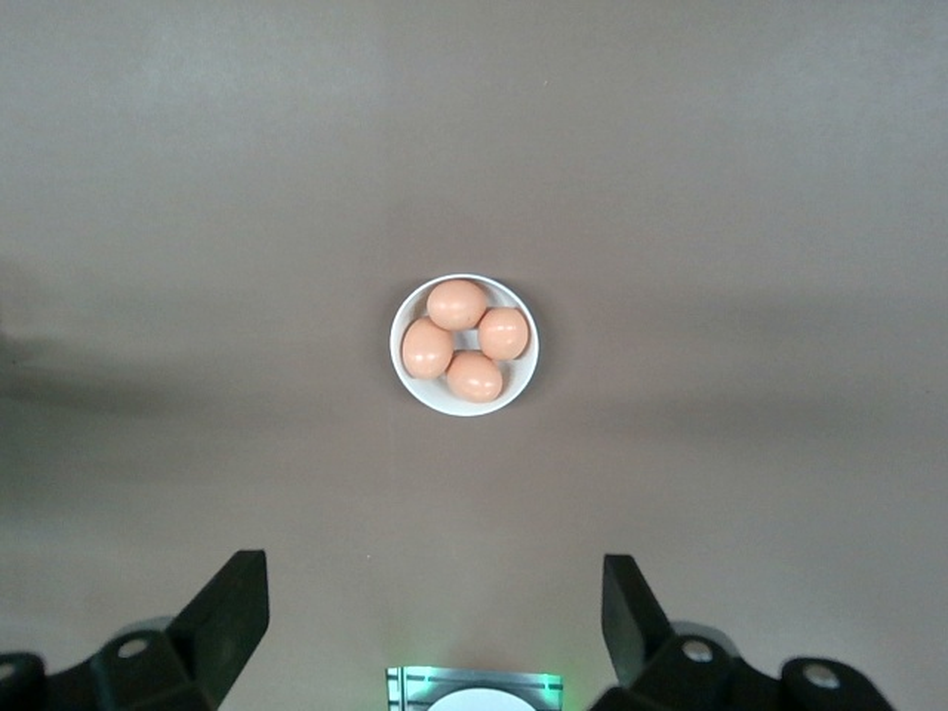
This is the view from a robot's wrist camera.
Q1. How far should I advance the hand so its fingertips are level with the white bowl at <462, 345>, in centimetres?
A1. 33.3

